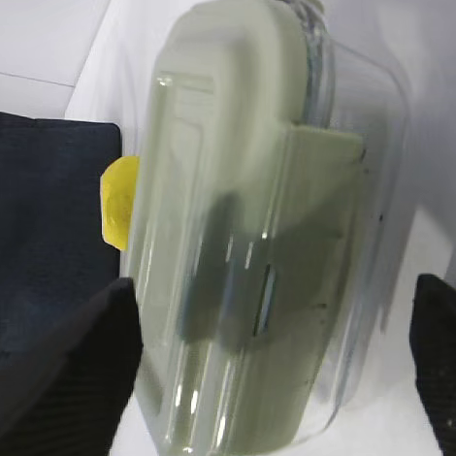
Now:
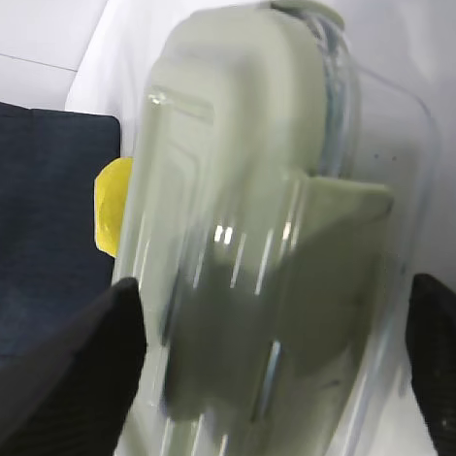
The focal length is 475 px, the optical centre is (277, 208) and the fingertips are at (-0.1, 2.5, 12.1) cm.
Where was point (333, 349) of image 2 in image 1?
[319, 276]
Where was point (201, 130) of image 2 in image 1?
[203, 101]
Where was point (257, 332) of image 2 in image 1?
[255, 260]
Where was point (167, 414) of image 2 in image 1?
[182, 338]
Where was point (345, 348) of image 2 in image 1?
[329, 276]
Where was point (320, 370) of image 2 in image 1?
[311, 298]
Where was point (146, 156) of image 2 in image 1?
[154, 137]
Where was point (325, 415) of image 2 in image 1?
[315, 336]
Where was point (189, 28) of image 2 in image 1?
[191, 19]
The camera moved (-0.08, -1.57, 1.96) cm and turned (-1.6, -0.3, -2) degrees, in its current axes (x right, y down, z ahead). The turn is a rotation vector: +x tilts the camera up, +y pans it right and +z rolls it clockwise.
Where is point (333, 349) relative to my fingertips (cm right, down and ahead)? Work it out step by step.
Match in image 1: (319, 276)
Lens distortion: small
With the camera's turn undone = (319, 276) rotated by (1.6, 0.3, 2) degrees = (319, 264)
Disparity in y = 264 - 349 = -85 px
Pixels from centre = 264 - 208 = 56 px
Depth = (focal length × move down - pixels from centre × move ahead) / disparity = (475 × (-1.57) - 56 × 1.96) / (-85) = (-745.75 - 109.76) / (-85) = -855.51 / (-85) = 10.1 cm
Right of the camera = (x - centre x) × depth / focal length = (333 - 277) × 10.1 / 475 = 1.2 cm
Down from the camera = (y - centre y) × depth / focal length = (349 - 208) × 10.1 / 475 = 3.0 cm
Offset = (right, down, depth) - fingertips = (1.2, 3.0, 10.1) - (-0.1, 2.5, 12.1) = (1.3, 0.5, -2.0) cm
Between the fingers? yes
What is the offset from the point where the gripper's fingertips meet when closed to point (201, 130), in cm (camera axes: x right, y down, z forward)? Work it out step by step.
Match in image 1: (203, 101)
Lens distortion: small
With the camera's turn undone = (203, 101) rotated by (1.6, 0.3, 2) degrees = (209, 85)
Disparity in y = 85 - 130 = -45 px
Pixels from centre = 85 - 208 = -123 px
Depth = (focal length × move down - pixels from centre × move ahead) / disparity = (475 × (-1.57) - (-123) × 1.96) / (-45) = (-745.75 - (-241.08)) / (-45) = -504.67 / (-45) = 11.2 cm
Right of the camera = (x - centre x) × depth / focal length = (201 - 277) × 11.2 / 475 = -1.8 cm
Down from the camera = (y - centre y) × depth / focal length = (130 - 208) × 11.2 / 475 = -1.8 cm
Offset = (right, down, depth) - fingertips = (-1.8, -1.8, 11.2) - (-0.1, 2.5, 12.1) = (-1.7, -4.3, -0.9) cm
Between the fingers? no
